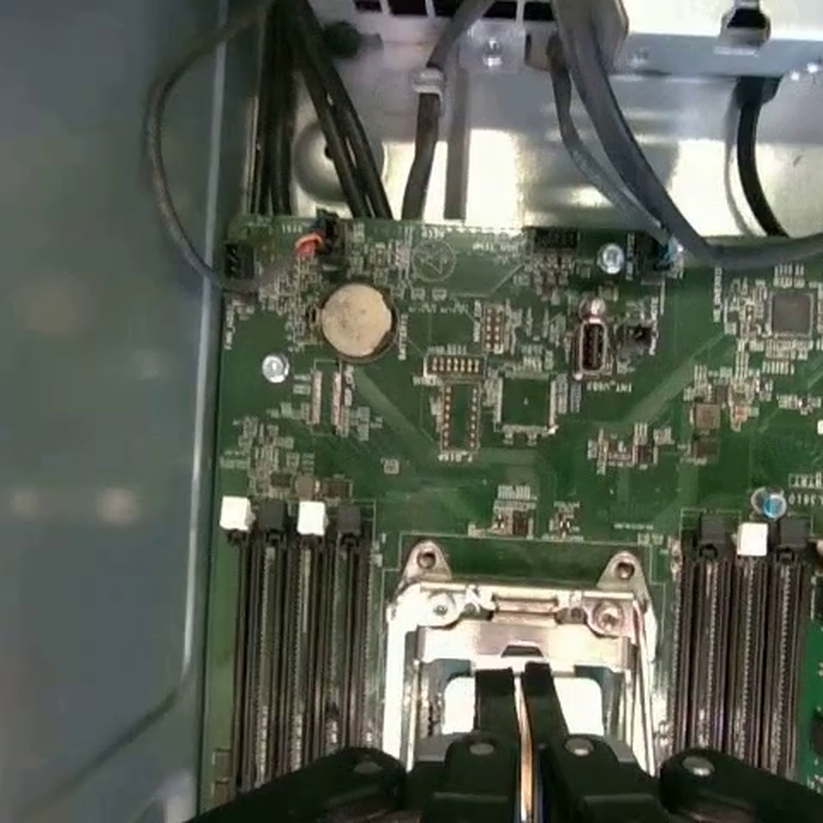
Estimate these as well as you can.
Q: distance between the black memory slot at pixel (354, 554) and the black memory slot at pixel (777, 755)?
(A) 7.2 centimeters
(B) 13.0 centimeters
(B)

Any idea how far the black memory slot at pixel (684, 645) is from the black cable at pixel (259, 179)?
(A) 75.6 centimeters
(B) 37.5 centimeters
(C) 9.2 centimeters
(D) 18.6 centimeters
(D)

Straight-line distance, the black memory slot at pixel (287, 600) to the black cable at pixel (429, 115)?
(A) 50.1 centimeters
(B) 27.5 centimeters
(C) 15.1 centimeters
(C)

